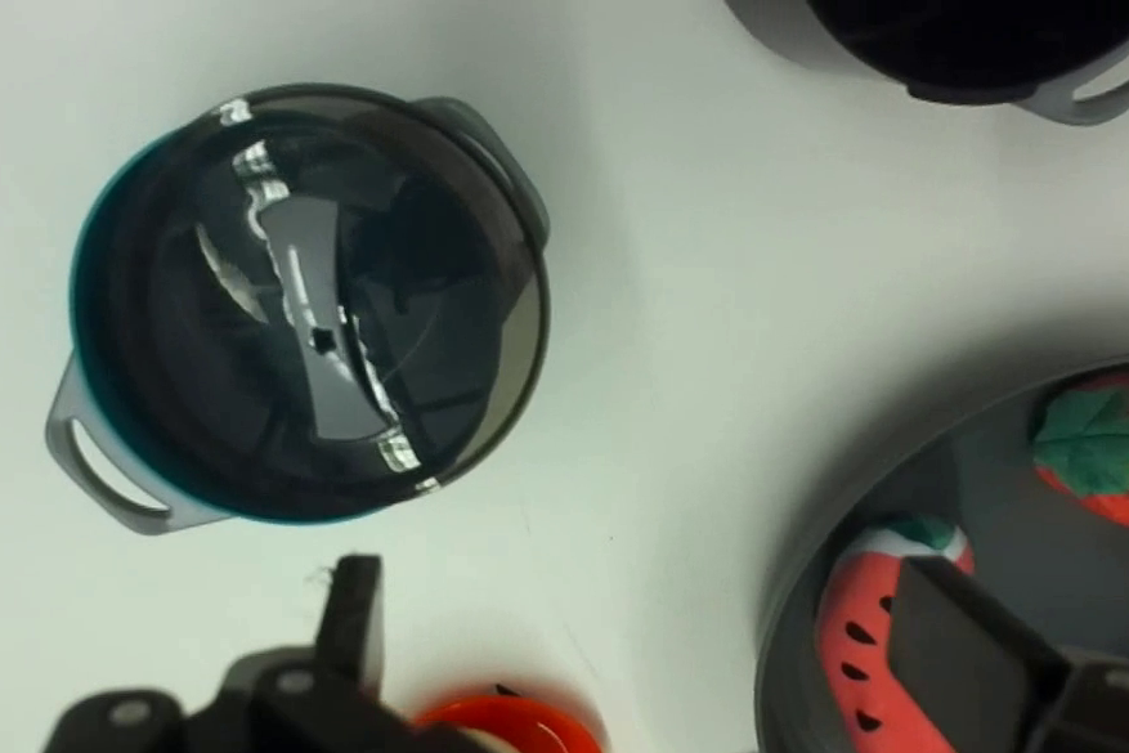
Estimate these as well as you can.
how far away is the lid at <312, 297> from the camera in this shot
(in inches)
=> approx. 9.0 inches
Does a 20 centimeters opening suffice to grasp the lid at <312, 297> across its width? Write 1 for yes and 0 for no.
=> 1
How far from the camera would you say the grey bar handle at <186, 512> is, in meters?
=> approx. 0.271 meters
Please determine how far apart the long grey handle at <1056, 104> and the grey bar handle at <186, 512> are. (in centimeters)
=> approx. 25.2 centimeters
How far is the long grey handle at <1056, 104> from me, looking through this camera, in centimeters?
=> approx. 23.6 centimeters
